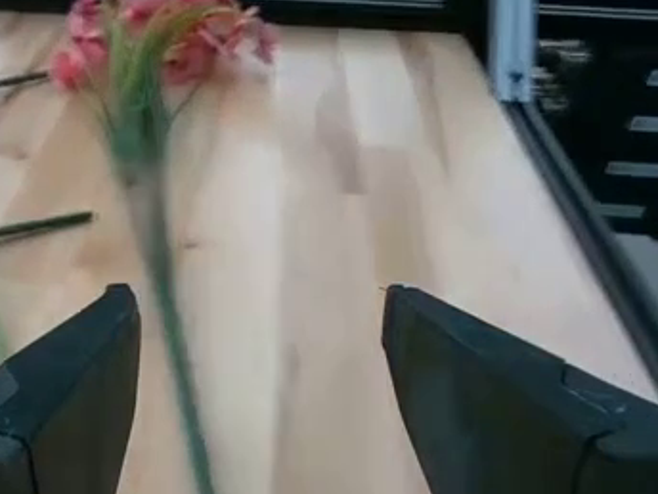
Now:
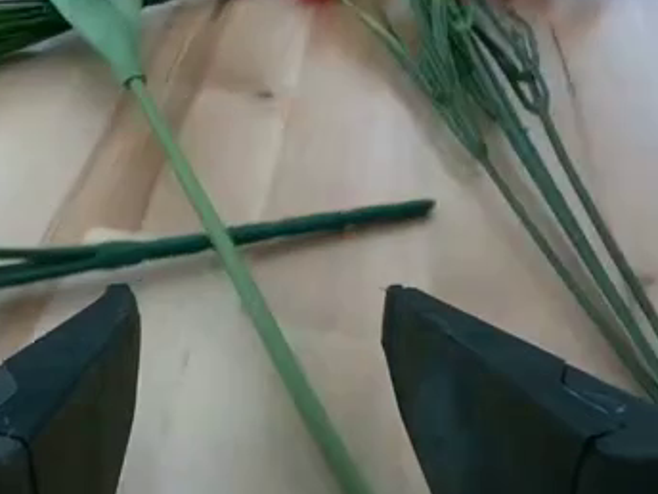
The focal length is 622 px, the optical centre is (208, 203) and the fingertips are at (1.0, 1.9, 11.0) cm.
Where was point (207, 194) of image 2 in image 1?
out of view
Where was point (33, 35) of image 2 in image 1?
out of view
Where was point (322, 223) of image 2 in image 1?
[25, 227]
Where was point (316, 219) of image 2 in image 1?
[21, 225]
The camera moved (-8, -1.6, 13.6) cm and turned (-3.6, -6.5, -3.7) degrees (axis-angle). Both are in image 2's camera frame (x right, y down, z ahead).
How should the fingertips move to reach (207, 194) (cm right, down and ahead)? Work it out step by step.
Match in image 1: out of view, so can't triangulate
Estimated depth ≈ 17.1 cm
Right of the camera = (x - centre x) · depth / focal length = (207 - 208) · 17.1 / 622 = 0.0 cm
Down from the camera = (y - centre y) · depth / focal length = (194 - 203) · 17.1 / 622 = -0.2 cm
From the fingertips = (right, down, depth) - fingertips = (0.0, -0.2, 17.1) - (1.0, 1.9, 11.0) = (-1.0, -2.1, 6.1) cm
Is that point where the fingertips would close? no
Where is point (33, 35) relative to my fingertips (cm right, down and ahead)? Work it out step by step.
Match in image 1: out of view, so can't triangulate
Estimated depth ≈ 22.9 cm
Right of the camera = (x - centre x) · depth / focal length = (33 - 208) · 22.9 / 622 = -6.4 cm
Down from the camera = (y - centre y) · depth / focal length = (35 - 203) · 22.9 / 622 = -6.2 cm
From the fingertips = (right, down, depth) - fingertips = (-6.4, -6.2, 22.9) - (1.0, 1.9, 11.0) = (-7.4, -8.1, 11.9) cm
Is that point where the fingertips would close? no
